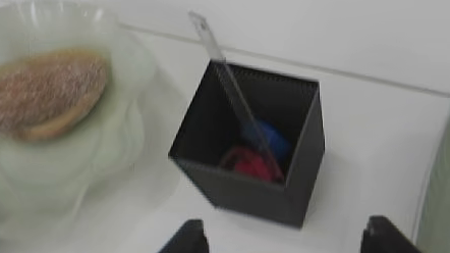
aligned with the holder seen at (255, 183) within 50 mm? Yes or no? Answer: no
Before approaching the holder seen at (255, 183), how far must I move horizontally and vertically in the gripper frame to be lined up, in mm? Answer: You'd move 12 mm to the left and 73 mm down.
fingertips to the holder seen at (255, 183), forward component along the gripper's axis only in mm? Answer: 146 mm in the pointing direction.
